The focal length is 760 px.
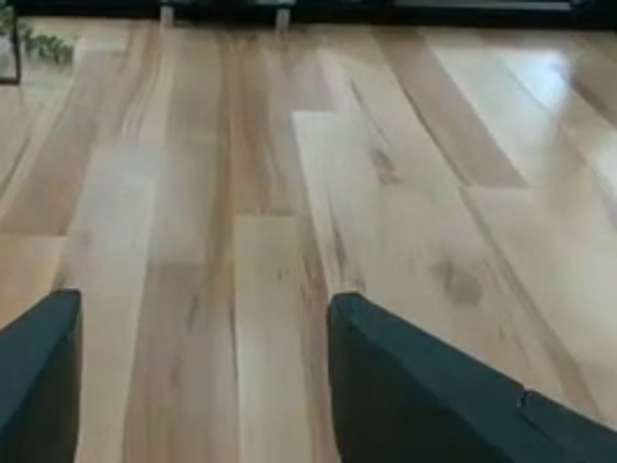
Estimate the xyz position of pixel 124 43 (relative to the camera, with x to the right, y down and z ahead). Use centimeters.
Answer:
(-16.1, -16.7, 64.4)

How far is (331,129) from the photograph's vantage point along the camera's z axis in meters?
0.53

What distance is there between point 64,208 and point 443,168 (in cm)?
23.6

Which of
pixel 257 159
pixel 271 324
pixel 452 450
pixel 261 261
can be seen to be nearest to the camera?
pixel 452 450

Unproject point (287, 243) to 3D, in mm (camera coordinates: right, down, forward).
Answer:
(-13, 6, 406)

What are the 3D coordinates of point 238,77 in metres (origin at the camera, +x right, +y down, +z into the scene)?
(-0.056, -0.122, 0.598)

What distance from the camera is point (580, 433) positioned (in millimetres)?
73

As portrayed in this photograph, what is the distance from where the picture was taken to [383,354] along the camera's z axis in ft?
0.29

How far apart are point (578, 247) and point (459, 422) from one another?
382 mm

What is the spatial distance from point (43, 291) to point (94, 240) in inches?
1.95

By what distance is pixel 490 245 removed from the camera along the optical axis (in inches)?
16.81

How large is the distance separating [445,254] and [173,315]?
0.492 ft

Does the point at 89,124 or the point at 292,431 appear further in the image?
the point at 89,124

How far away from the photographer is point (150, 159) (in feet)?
1.54

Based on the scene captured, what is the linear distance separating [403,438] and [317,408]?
229 mm

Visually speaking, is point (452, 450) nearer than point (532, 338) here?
Yes

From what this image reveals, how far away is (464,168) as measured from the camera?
49.9 centimetres

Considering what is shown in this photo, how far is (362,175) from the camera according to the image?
18.85 inches

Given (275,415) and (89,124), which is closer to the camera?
(275,415)

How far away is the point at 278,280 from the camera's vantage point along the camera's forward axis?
0.38m

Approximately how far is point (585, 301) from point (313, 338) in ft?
0.45

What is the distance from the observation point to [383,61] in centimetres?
65.5

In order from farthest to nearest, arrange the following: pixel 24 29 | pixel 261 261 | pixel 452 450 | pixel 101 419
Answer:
pixel 24 29 → pixel 261 261 → pixel 101 419 → pixel 452 450
